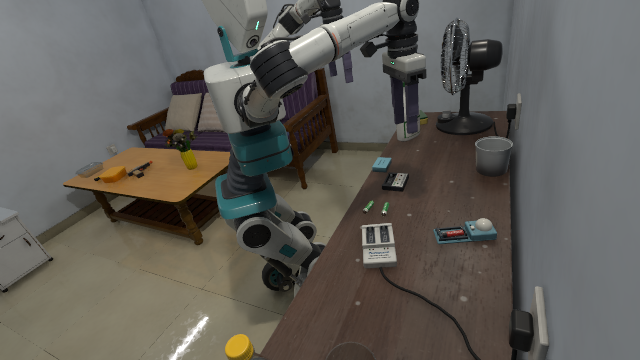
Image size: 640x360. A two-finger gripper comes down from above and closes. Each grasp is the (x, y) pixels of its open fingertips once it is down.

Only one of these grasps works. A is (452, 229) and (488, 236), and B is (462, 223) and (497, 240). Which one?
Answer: B

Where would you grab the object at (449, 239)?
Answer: [[460, 222], [480, 242]]

